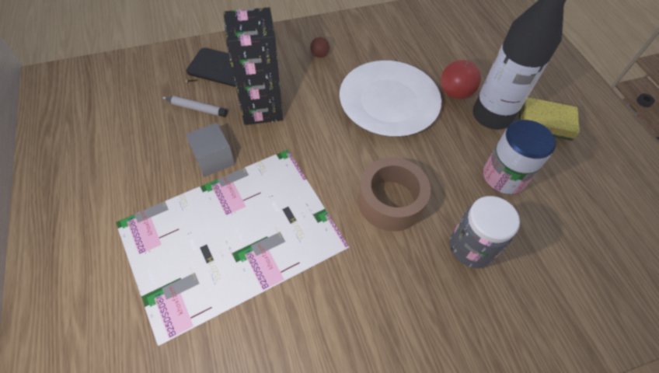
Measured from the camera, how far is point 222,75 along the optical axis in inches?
32.53

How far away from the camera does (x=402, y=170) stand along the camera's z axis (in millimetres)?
686

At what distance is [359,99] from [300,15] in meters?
1.740

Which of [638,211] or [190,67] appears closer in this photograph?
[638,211]

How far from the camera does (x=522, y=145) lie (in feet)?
2.066

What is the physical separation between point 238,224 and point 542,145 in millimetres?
472

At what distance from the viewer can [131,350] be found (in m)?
0.568

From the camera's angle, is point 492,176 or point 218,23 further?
point 218,23

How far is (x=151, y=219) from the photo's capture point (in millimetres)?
670

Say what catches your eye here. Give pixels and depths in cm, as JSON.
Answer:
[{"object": "can", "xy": [518, 156], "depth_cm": 63.2}, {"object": "marker", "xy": [197, 106], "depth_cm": 77.7}, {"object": "box", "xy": [254, 64], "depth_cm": 65.9}, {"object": "jar", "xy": [484, 231], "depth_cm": 56.1}]

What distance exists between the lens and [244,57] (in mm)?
644

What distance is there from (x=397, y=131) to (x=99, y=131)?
0.526m

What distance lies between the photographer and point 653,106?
186.3 cm

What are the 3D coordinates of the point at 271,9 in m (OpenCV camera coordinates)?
(-0.320, -0.978, 2.374)

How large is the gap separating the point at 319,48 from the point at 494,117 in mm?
356

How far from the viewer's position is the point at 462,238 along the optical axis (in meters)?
0.605

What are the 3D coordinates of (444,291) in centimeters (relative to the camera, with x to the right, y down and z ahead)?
(16.8, 15.3, 62.4)

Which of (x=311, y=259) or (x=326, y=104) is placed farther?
(x=326, y=104)
